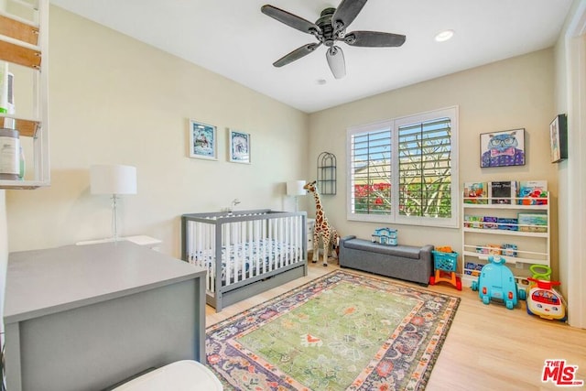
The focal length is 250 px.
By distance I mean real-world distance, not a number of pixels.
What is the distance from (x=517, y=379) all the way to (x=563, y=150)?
6.41 feet

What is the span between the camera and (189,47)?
268 cm

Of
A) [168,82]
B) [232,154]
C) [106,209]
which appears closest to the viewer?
[106,209]

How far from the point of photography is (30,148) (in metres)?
1.97

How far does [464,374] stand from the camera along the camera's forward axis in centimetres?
159

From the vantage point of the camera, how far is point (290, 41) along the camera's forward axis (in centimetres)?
255

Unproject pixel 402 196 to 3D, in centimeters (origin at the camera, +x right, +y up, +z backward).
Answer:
(161, -1, -365)

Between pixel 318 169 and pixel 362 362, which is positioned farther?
pixel 318 169

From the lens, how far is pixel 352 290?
115 inches

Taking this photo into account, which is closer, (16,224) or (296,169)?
(16,224)

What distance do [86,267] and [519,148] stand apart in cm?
398

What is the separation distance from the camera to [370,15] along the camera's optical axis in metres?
2.16

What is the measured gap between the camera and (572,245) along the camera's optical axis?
2.12 metres

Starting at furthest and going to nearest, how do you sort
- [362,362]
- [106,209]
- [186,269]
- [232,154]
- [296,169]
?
1. [296,169]
2. [232,154]
3. [106,209]
4. [362,362]
5. [186,269]

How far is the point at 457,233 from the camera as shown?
3.21m

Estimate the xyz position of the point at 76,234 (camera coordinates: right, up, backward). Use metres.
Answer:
(-1.93, -0.35, -2.21)

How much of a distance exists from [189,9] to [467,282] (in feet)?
13.5

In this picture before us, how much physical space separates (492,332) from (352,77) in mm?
3117

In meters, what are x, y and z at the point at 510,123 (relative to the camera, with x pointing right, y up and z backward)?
(2.51, 0.84, -2.87)

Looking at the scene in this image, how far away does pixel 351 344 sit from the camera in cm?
191

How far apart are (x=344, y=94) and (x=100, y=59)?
309 centimetres

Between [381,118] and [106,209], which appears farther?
[381,118]

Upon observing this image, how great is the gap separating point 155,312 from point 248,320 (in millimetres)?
1393
